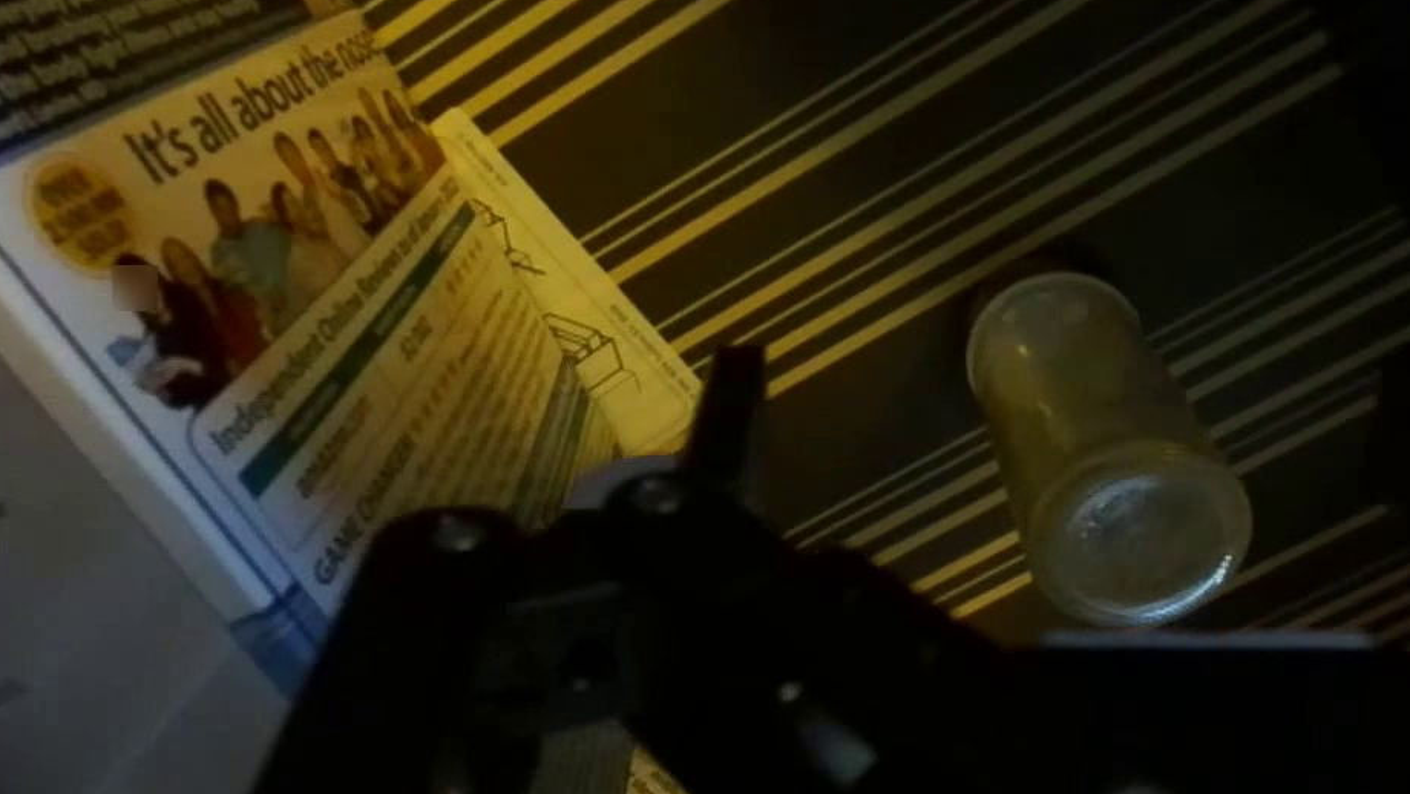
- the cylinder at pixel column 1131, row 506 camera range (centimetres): 21.8
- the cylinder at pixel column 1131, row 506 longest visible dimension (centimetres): 8.6
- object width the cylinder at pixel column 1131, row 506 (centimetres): 4.1
